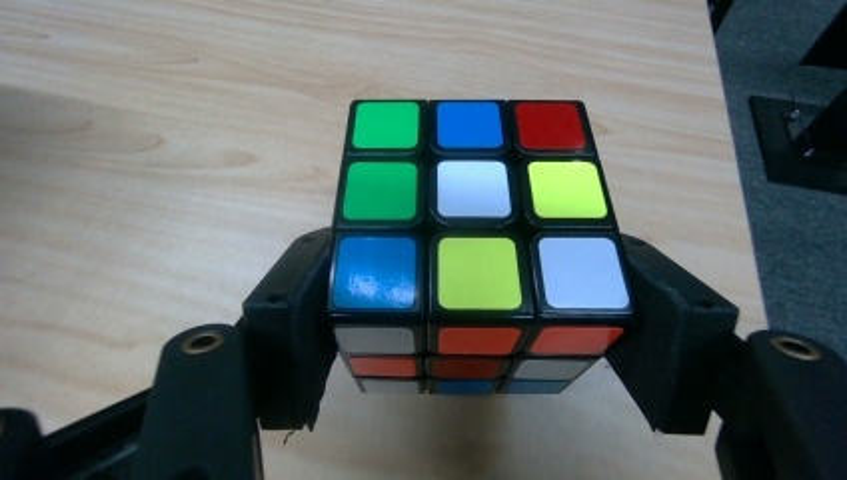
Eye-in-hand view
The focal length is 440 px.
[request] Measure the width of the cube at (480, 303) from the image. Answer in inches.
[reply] approximately 2.0 inches
